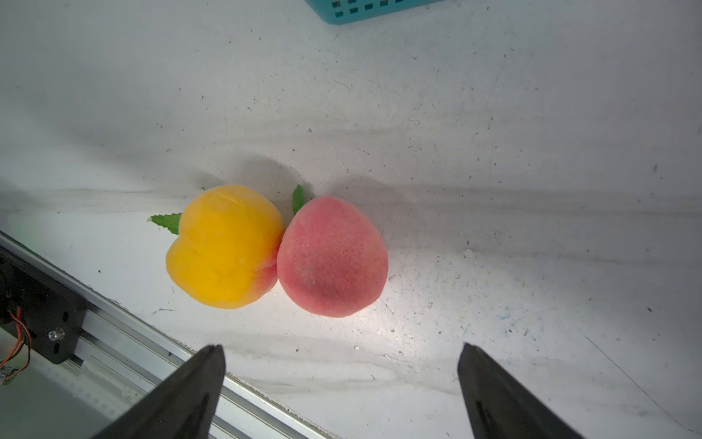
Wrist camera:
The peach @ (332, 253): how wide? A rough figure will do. roughly 69mm
